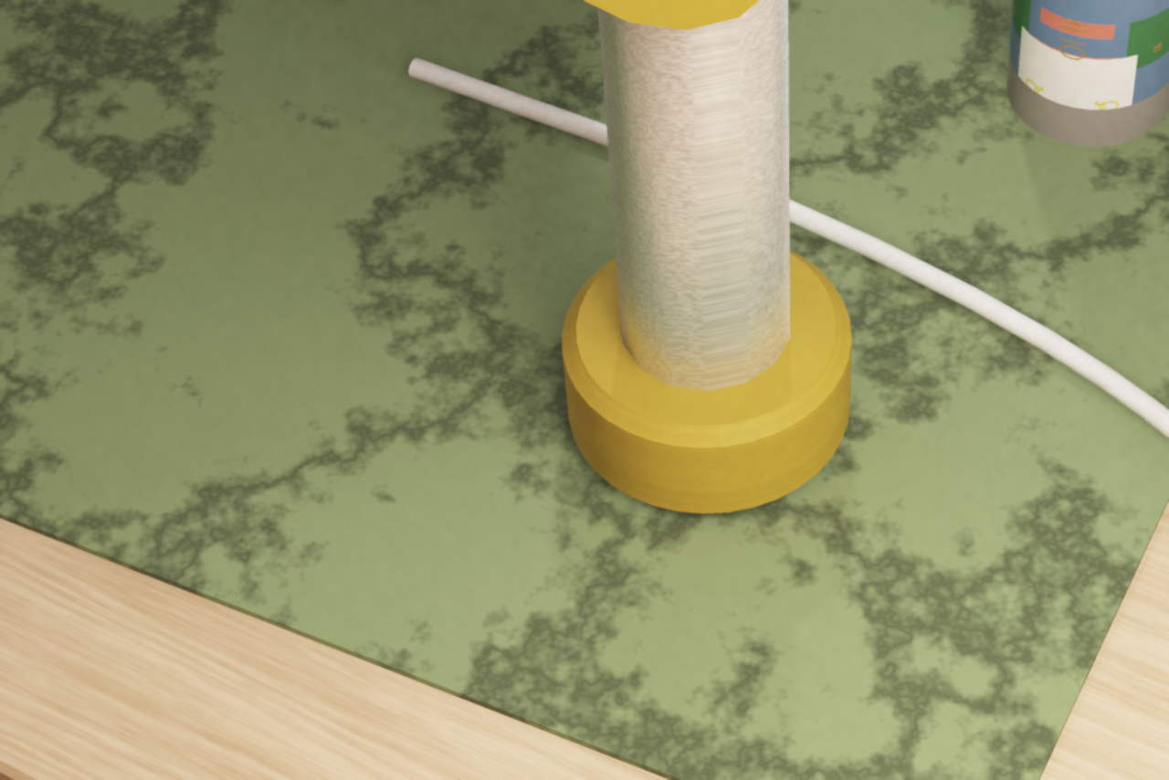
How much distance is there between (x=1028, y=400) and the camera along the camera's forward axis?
763 mm

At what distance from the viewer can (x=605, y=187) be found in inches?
32.47

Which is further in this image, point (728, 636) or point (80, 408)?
point (80, 408)

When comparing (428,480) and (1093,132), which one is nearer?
(428,480)

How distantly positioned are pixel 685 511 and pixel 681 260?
0.080 metres

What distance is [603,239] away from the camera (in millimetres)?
811

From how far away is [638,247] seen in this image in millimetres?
695

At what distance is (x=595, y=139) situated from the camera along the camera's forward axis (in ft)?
2.735

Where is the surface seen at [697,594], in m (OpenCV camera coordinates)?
(0.029, 0.052, 0.728)

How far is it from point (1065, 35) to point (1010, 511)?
0.475ft

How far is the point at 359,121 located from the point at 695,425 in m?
0.185

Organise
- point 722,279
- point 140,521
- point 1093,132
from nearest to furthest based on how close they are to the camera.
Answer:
point 722,279 < point 140,521 < point 1093,132

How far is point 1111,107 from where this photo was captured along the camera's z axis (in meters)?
0.812

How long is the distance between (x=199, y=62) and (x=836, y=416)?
0.250m

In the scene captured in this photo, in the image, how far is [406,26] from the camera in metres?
0.875

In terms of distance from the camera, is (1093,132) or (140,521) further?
(1093,132)

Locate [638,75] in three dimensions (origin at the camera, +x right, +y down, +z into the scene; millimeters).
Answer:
(12, -72, 649)

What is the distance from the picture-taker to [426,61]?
85.7 centimetres

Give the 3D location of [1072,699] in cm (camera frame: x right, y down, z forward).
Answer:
(12.1, 7.6, 70.0)

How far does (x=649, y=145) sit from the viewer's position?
2.179ft

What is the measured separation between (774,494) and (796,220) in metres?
0.102

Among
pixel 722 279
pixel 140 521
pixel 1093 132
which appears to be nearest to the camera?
pixel 722 279

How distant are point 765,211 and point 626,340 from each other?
0.065 meters
